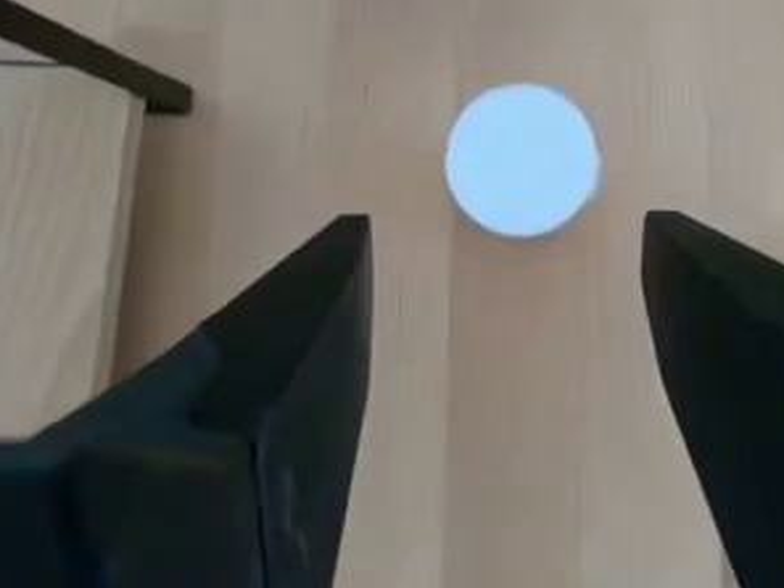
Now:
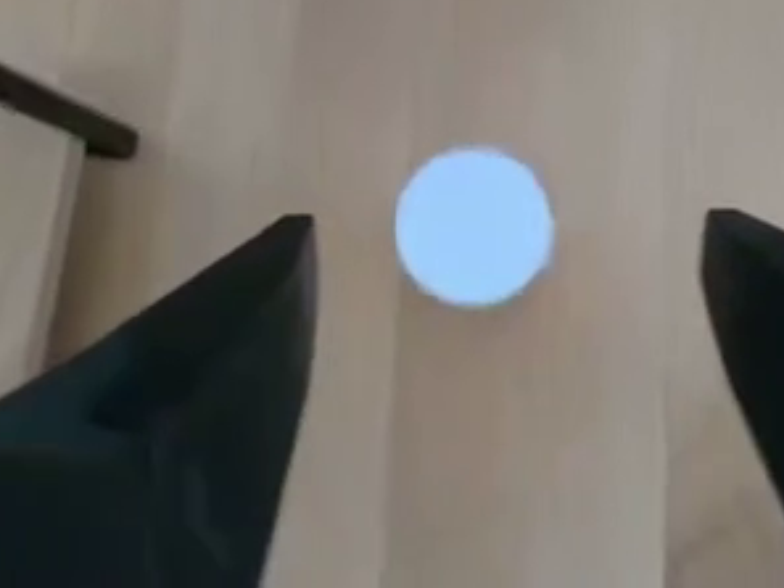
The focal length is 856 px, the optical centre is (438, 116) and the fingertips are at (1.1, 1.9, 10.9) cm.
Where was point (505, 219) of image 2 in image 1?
[552, 152]
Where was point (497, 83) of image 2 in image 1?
[537, 23]
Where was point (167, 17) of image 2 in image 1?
out of view
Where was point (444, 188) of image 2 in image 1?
[493, 123]
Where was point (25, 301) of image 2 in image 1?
[98, 257]
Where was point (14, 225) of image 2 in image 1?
[85, 182]
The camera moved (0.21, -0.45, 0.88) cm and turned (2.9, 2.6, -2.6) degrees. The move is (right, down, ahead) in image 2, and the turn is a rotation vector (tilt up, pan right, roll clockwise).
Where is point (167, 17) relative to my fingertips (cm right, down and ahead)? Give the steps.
In image 1: out of view, so can't triangulate
Estimated depth ≈ 33.9 cm
Right of the camera = (x - centre x) * depth / focal length = (167 - 438) * 33.9 / 856 = -10.7 cm
Down from the camera = (y - centre y) * depth / focal length = (17 - 116) * 33.9 / 856 = -3.9 cm
Offset = (right, down, depth) - fingertips = (-10.7, -3.9, 33.9) - (1.1, 1.9, 10.9) = (-11.8, -5.8, 23.0) cm
Between the fingers? no
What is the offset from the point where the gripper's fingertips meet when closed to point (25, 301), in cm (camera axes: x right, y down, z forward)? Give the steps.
In image 1: (98, 257)
Lens distortion: small, but the shift is too small to rely on once the turn is undone
Estimated depth ≈ 27.1 cm
Right of the camera = (x - centre x) * depth / focal length = (25 - 438) * 27.1 / 856 = -13.1 cm
Down from the camera = (y - centre y) * depth / focal length = (301 - 116) * 27.1 / 856 = 5.9 cm
Offset = (right, down, depth) - fingertips = (-13.1, 5.9, 27.1) - (1.1, 1.9, 10.9) = (-14.2, 4.0, 16.2) cm
Between the fingers? no
